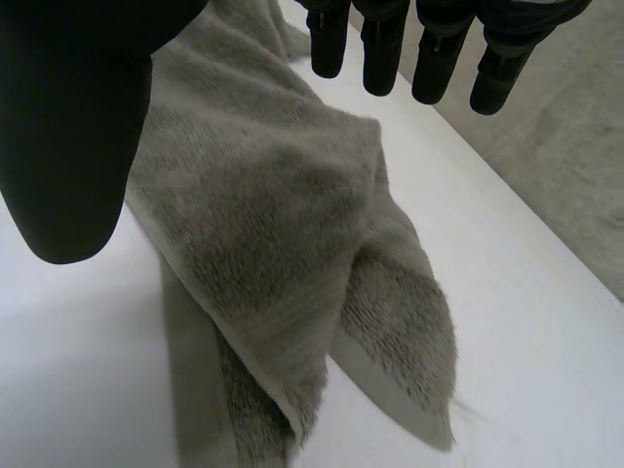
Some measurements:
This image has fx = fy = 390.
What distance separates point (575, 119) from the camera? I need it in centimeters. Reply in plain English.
Point (575, 119) lies at roughly 59 centimetres from the camera.
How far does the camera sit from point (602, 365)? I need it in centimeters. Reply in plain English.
The picture puts point (602, 365) at a depth of 38 centimetres.
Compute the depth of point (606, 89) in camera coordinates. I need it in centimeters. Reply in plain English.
Seen from the camera, point (606, 89) lies at a depth of 56 centimetres.
